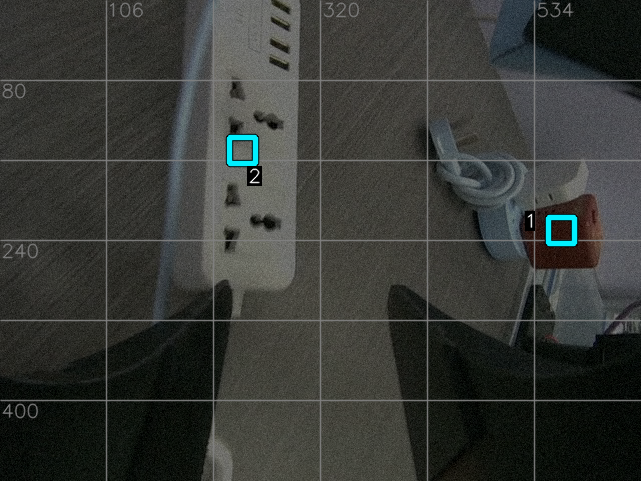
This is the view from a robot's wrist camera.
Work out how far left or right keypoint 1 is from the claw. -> right by 0.230 m
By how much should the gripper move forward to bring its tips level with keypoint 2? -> ~0.063 m
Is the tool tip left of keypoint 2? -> nope
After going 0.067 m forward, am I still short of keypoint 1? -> yep
